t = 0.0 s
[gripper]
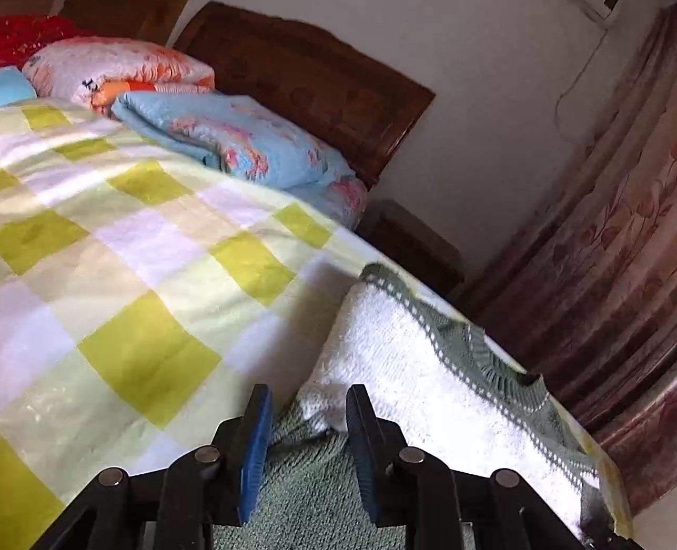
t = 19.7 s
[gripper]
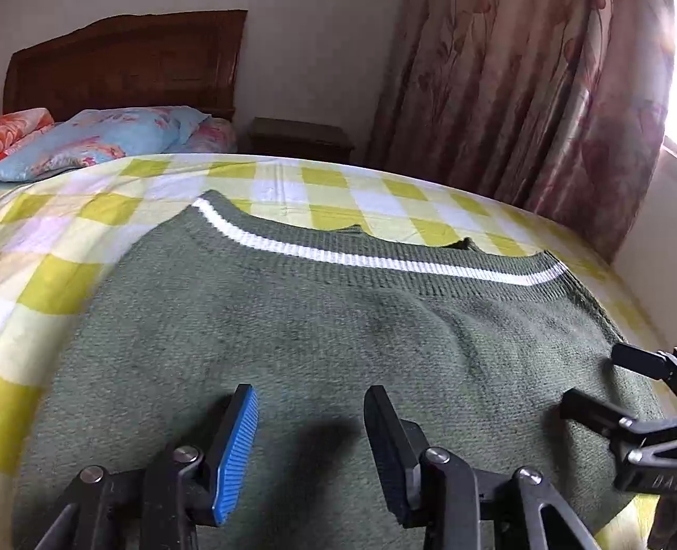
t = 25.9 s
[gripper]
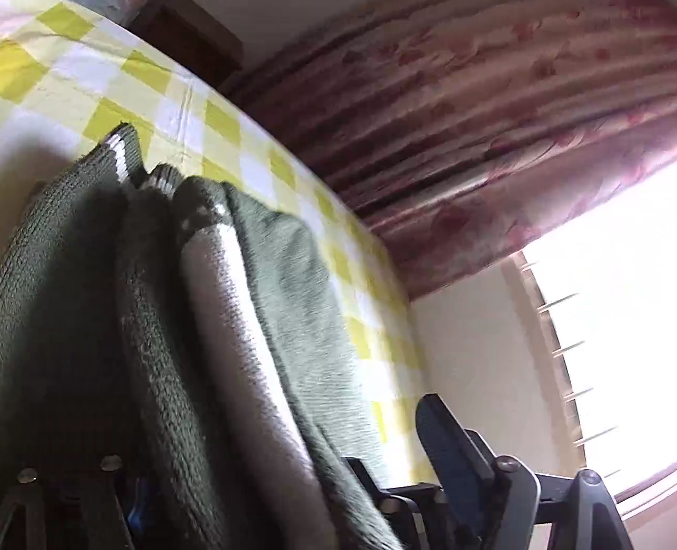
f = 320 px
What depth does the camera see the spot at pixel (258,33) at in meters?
Roughly 1.270 m.
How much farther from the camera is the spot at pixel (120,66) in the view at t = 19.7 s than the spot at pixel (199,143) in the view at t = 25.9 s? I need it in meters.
0.829 m.
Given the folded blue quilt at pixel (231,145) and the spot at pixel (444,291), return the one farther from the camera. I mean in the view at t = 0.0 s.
The spot at pixel (444,291).
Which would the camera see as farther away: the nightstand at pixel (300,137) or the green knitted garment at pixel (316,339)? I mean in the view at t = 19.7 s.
The nightstand.
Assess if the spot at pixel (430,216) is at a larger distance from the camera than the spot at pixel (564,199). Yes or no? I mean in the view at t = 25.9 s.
Yes.
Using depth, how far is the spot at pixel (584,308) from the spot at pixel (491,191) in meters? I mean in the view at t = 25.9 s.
Roughly 0.370 m.
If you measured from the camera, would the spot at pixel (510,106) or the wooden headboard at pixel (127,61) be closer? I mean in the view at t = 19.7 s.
The spot at pixel (510,106).
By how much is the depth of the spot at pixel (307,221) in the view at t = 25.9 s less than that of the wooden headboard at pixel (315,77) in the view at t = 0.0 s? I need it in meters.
1.000 m.
